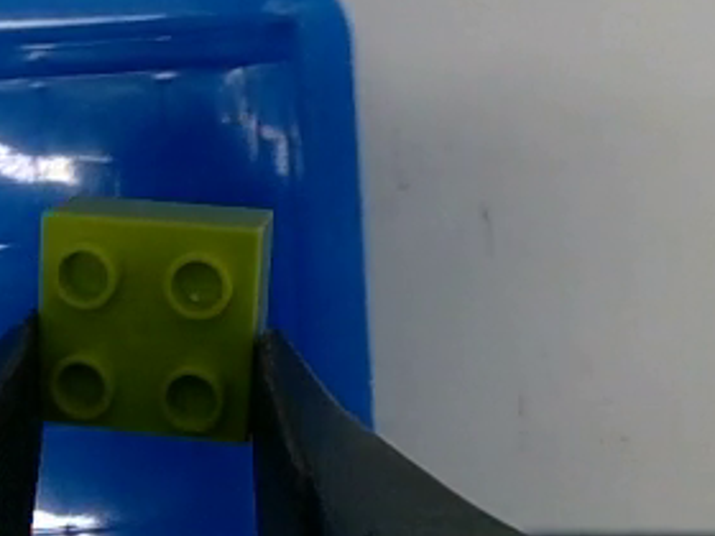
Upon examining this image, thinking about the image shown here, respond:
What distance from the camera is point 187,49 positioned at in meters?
0.22

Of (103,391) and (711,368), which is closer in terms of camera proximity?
(103,391)

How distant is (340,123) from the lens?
0.19 metres

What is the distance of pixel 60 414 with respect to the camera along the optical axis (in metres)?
0.14

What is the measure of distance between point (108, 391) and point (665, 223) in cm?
20.8

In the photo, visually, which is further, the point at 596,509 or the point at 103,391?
the point at 596,509

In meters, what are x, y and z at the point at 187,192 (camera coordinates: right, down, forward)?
(-0.046, -0.020, 0.264)

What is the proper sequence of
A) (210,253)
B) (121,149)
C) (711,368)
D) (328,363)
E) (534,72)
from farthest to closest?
(711,368), (534,72), (121,149), (328,363), (210,253)

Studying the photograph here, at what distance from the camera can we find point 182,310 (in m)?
0.13

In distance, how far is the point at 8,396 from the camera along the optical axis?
0.366 ft

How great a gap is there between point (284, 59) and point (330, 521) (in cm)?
13.3

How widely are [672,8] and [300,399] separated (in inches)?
8.71

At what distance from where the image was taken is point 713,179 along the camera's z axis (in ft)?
0.99

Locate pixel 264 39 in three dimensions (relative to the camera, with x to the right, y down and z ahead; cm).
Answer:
(-2.0, -4.8, 20.6)

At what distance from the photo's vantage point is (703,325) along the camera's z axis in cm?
30.7

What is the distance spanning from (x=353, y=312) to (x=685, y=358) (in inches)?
5.73

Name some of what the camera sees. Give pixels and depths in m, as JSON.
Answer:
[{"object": "olive-green brick", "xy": [159, 317], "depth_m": 0.132}]

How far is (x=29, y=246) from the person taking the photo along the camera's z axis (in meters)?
0.26
